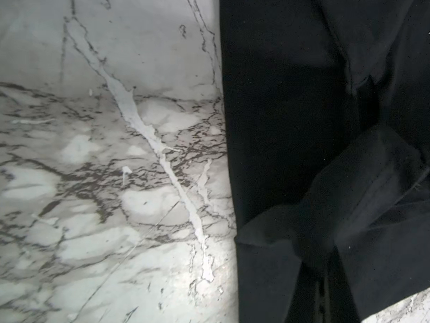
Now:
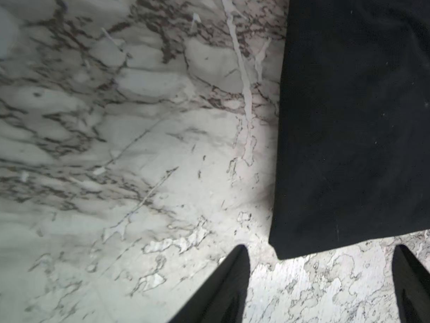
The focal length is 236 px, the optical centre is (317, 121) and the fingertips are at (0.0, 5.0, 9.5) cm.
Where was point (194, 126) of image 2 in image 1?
[146, 267]
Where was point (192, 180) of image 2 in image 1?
[154, 313]
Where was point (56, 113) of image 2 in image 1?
[7, 303]
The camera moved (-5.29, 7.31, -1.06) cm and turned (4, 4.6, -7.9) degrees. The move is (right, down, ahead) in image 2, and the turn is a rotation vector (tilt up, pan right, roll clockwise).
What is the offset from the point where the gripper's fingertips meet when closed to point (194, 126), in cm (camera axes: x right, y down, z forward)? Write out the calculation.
Same point in image 1: (146, 267)
Lens distortion: small
With the camera's turn undone = (146, 267) rotated by (-4, -4.6, 7.9) degrees = (84, 273)
Parallax in y = 273 - 126 = 147 px
Pixels from centre = 273 - 121 = 152 px
Depth = (focal length * move down - pixels from centre * move ahead) / parallax = (236 * 7.31 - 152 * (-1.06)) / 147 = (1725.16 - (-161.12)) / 147 = 1886.28 / 147 = 12.8 cm
Right of the camera = (x - centre x) * depth / focal length = (194 - 317) * 12.8 / 236 = -6.7 cm
Down from the camera = (y - centre y) * depth / focal length = (126 - 121) * 12.8 / 236 = 0.3 cm
From the fingertips = (right, down, depth) - fingertips = (-6.7, 0.3, 12.8) - (0.0, 5.0, 9.5) = (-6.7, -4.7, 3.3) cm
Between the fingers? no
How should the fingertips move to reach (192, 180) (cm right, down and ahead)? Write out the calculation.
Same point in image 1: (154, 313)
Lens distortion: small
With the camera's turn undone = (154, 313) rotated by (-4, -4.6, 7.9) degrees = (82, 327)
Parallax in y = 327 - 180 = 147 px
Pixels from centre = 327 - 121 = 206 px
Depth = (focal length * move down - pixels from centre * move ahead) / parallax = (236 * 7.31 - 206 * (-1.06)) / 147 = (1725.16 - (-218.36)) / 147 = 1943.52 / 147 = 13.2 cm
Right of the camera ~ -7.0 cm
Down from the camera ~ 3.1 cm
From the fingertips = (right, down, depth) - fingertips = (-7.0, 3.1, 13.2) - (0.0, 5.0, 9.5) = (-7.0, -1.9, 3.7) cm
Between the fingers? no
